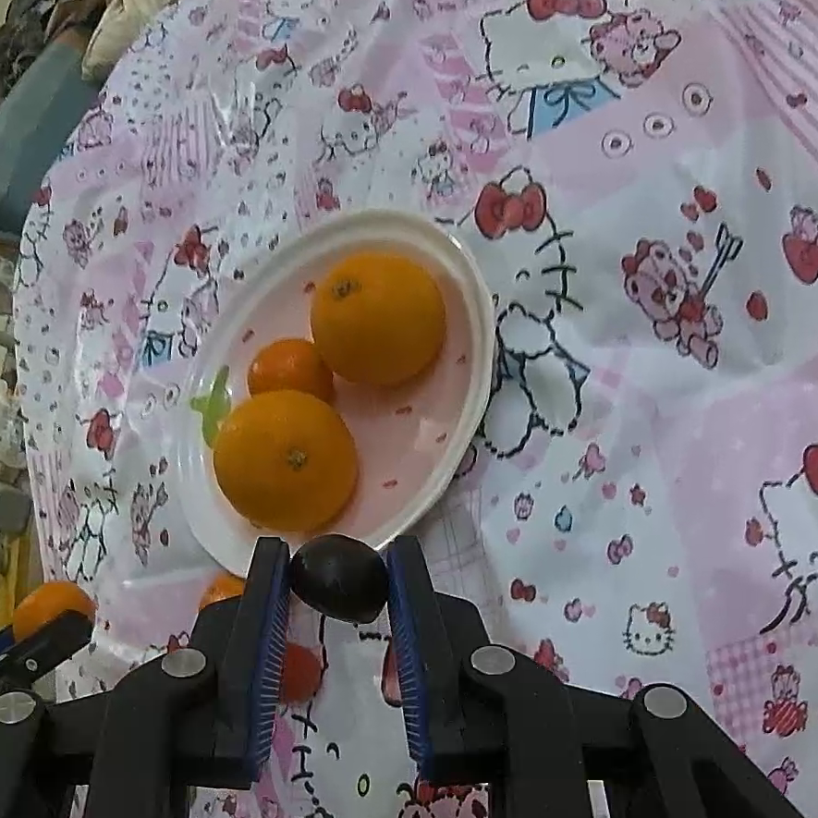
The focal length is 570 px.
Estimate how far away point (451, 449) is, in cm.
21.6
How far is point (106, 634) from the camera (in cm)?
33.7
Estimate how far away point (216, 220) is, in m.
0.428
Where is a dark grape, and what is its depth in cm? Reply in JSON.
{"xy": [340, 578], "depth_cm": 11.5}
